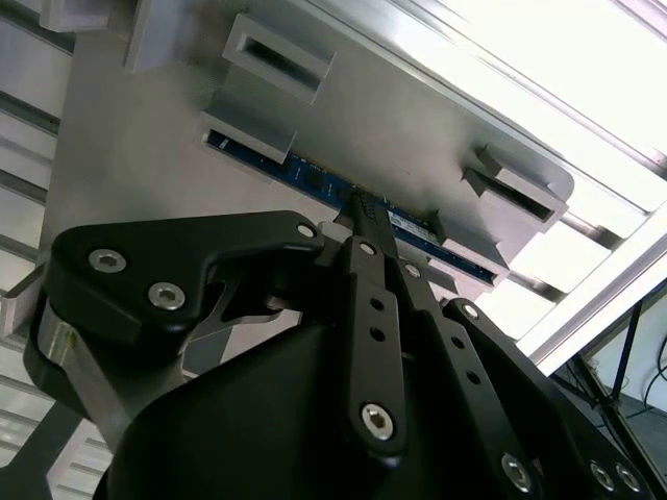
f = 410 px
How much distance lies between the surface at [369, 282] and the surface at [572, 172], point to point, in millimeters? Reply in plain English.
Straight-line distance, the surface at [369, 282] to the surface at [572, 172]: 140 millimeters.
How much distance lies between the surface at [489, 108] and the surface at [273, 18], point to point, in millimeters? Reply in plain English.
Straight-line distance, the surface at [489, 108] to the surface at [273, 18]: 96 millimeters.
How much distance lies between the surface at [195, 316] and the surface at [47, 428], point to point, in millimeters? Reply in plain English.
Straight-line distance, the surface at [195, 316] to the surface at [47, 428]: 77 millimeters.
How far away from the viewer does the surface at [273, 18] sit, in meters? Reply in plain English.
The range from the camera to the surface at [273, 18] is 0.157 meters.
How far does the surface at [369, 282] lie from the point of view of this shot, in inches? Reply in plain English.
In this image, the depth of the surface at [369, 282] is roughly 4.1 inches.
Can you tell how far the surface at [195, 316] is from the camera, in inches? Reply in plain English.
The camera sees the surface at [195, 316] at a depth of 3.0 inches.
